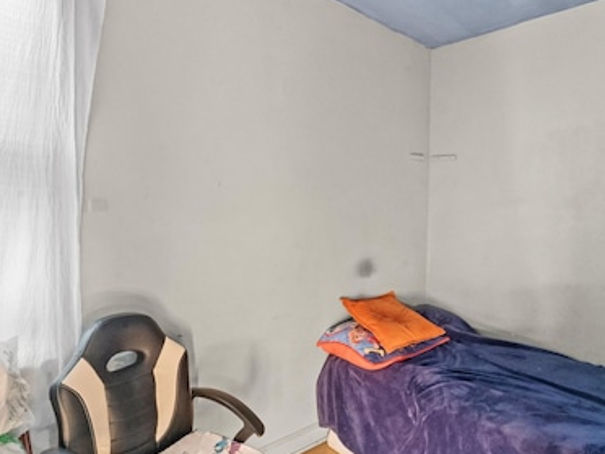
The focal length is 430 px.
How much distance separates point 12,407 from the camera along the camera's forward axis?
4.65ft

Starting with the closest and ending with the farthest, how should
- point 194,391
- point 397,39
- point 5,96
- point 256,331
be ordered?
point 5,96 < point 194,391 < point 256,331 < point 397,39

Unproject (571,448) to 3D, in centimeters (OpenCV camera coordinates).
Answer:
(100, 82, 147)

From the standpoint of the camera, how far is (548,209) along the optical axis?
8.27 feet

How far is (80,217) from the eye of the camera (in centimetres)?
180

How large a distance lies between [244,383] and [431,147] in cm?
211

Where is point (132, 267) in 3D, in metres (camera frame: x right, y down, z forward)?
(-0.69, 0.16, 1.95)

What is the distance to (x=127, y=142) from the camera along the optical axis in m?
1.91

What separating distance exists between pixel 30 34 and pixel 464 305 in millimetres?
2816

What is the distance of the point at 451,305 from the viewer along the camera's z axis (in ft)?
10.2

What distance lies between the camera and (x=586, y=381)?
1.95 metres

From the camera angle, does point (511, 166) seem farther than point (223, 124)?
Yes

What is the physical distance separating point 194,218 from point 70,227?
0.52m

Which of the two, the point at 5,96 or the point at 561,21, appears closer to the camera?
the point at 5,96

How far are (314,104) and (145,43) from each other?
94 centimetres

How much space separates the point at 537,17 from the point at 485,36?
0.38 m

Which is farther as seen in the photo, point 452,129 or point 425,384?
point 452,129

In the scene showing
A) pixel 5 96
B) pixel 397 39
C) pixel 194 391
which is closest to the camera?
pixel 5 96

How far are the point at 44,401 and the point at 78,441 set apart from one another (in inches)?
8.7

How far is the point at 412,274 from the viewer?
317 centimetres

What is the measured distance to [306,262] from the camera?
8.33 feet

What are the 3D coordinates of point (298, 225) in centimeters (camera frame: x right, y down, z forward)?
(0, -1, 249)

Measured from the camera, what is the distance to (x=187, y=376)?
6.03ft
